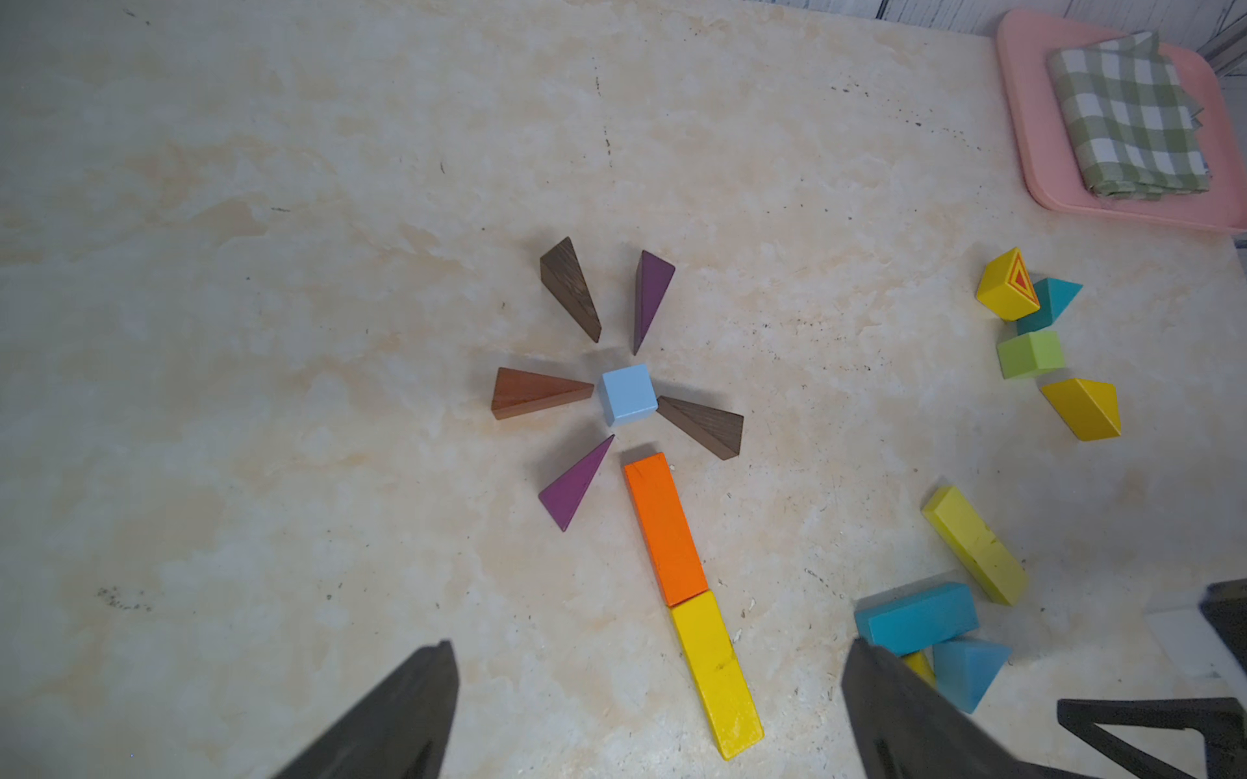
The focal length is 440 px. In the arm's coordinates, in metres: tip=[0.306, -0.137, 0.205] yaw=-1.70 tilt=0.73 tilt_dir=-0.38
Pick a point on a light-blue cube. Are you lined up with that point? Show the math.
Light-blue cube: at (630, 401)
Going straight down, the gripper lands at: (572, 572)
Offset right in the picture ~ 0.031 m
Offset up in the picture ~ 0.098 m
Picture right, in the arm's axes = (cos(yaw), sin(yaw)) = (cos(-1.70), sin(-1.70)) = (-0.129, -0.992)
Picture up, in the arm's axes = (-sin(yaw), cos(yaw)) = (0.992, -0.129)
Move = offset right * picture right + offset up * picture up = 0.031 * (-0.129, -0.992) + 0.098 * (0.992, -0.129) = (0.093, -0.043) m
Goal = tip + move = (0.306, -0.137) + (0.093, -0.043) = (0.399, -0.180) m
Length of the move = sqrt(0.093**2 + (-0.043)**2) = 0.102 m
Lined up (within 0.02 m)? 0.102 >= 0.02, so no
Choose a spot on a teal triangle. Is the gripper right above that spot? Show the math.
Teal triangle: at (971, 661)
Going straight down, the gripper lands at: (572, 572)
Offset right in the picture ~ 0.266 m
Offset up in the picture ~ -0.056 m
Picture right, in the arm's axes = (cos(yaw), sin(yaw)) = (cos(-1.70), sin(-1.70)) = (-0.129, -0.992)
Picture up, in the arm's axes = (-sin(yaw), cos(yaw)) = (0.992, -0.129)
Move = offset right * picture right + offset up * picture up = 0.266 * (-0.129, -0.992) + (-0.056) * (0.992, -0.129) = (-0.090, -0.257) m
Goal = tip + move = (0.306, -0.137) + (-0.090, -0.257) = (0.216, -0.394) m
Length of the move = sqrt((-0.090)**2 + (-0.257)**2) = 0.272 m
Lined up (within 0.02 m)? 0.272 >= 0.02, so no
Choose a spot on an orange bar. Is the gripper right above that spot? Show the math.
Orange bar: at (655, 498)
Going straight down, the gripper lands at: (572, 572)
Offset right in the picture ~ 0.051 m
Offset up in the picture ~ 0.042 m
Picture right, in the arm's axes = (cos(yaw), sin(yaw)) = (cos(-1.70), sin(-1.70)) = (-0.129, -0.992)
Picture up, in the arm's axes = (-sin(yaw), cos(yaw)) = (0.992, -0.129)
Move = offset right * picture right + offset up * picture up = 0.051 * (-0.129, -0.992) + 0.042 * (0.992, -0.129) = (0.035, -0.056) m
Goal = tip + move = (0.306, -0.137) + (0.035, -0.056) = (0.341, -0.193) m
Length of the move = sqrt(0.035**2 + (-0.056)**2) = 0.066 m
Lined up (within 0.02 m)? 0.066 >= 0.02, so no
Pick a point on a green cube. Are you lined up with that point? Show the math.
Green cube: at (1032, 355)
Going straight down, the gripper lands at: (572, 572)
Offset right in the picture ~ 0.362 m
Offset up in the picture ~ 0.153 m
Picture right, in the arm's axes = (cos(yaw), sin(yaw)) = (cos(-1.70), sin(-1.70)) = (-0.129, -0.992)
Picture up, in the arm's axes = (-sin(yaw), cos(yaw)) = (0.992, -0.129)
Move = offset right * picture right + offset up * picture up = 0.362 * (-0.129, -0.992) + 0.153 * (0.992, -0.129) = (0.105, -0.379) m
Goal = tip + move = (0.306, -0.137) + (0.105, -0.379) = (0.411, -0.516) m
Length of the move = sqrt(0.105**2 + (-0.379)**2) = 0.393 m
Lined up (within 0.02 m)? 0.393 >= 0.02, so no
